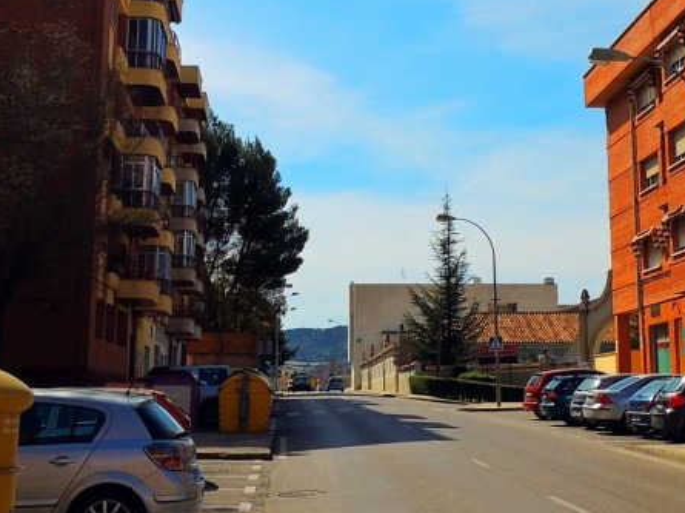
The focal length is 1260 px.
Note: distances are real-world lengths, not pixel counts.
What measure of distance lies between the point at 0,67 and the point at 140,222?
45.8 ft

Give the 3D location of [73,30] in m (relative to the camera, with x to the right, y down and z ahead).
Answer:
(-7.26, -6.14, 34.51)

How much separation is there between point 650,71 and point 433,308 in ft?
81.9

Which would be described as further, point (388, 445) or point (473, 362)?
point (473, 362)

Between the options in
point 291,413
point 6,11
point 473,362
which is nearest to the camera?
point 6,11

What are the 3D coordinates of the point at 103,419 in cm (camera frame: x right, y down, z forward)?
(-216, 147, 1201)

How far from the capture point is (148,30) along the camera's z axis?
153 feet

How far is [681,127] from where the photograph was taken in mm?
43367

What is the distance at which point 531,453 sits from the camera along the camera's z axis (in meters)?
24.1

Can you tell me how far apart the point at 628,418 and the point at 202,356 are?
53613 millimetres

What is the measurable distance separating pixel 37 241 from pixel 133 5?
667 inches

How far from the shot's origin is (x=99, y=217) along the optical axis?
36.6 meters

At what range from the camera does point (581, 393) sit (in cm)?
3263

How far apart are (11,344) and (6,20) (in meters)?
10.2

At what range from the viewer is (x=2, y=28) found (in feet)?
80.9

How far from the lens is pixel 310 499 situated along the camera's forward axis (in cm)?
1685

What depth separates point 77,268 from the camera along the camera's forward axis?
38.1m

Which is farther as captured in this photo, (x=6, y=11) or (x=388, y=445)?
(x=6, y=11)

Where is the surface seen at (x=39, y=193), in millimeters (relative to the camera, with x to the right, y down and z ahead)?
(-7386, -1589, 31715)

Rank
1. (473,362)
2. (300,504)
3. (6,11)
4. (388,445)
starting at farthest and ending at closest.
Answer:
(473,362) > (6,11) > (388,445) > (300,504)

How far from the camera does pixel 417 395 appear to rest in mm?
69610

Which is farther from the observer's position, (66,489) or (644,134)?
(644,134)

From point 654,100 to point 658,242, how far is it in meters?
5.40
